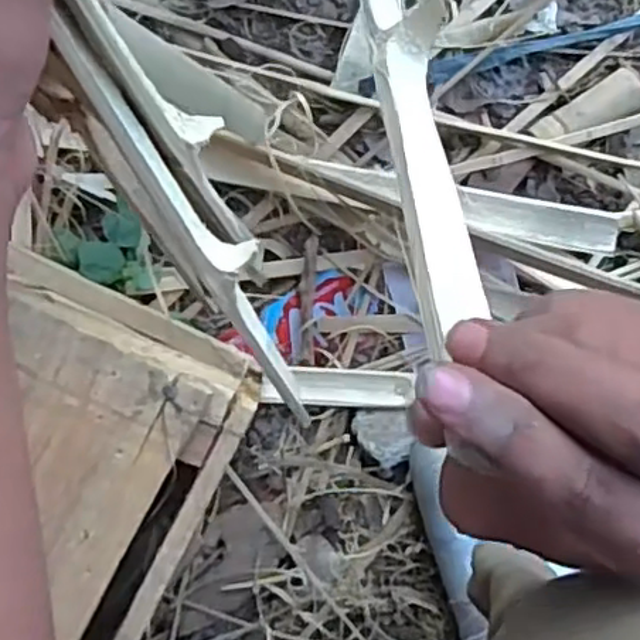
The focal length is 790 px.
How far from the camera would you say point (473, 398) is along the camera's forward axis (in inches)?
7.49

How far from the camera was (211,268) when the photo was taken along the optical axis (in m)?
0.37

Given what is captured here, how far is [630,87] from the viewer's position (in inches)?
24.46

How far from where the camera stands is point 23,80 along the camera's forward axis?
0.800 feet

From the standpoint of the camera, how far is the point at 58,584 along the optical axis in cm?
29.6

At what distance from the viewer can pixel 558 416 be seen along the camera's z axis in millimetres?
186

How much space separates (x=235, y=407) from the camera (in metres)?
0.31

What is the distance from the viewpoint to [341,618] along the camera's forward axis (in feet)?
2.06

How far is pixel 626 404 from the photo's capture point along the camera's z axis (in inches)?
7.23
